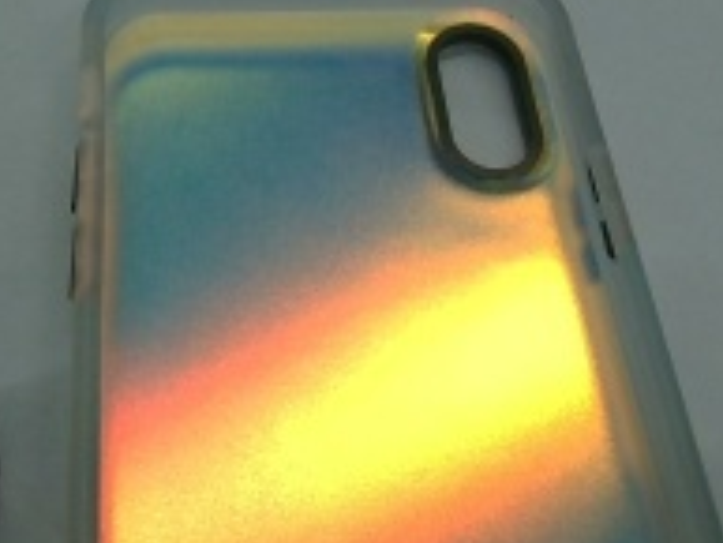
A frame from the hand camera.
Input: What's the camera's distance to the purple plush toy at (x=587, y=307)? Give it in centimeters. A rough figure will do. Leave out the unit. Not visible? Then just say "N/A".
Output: N/A
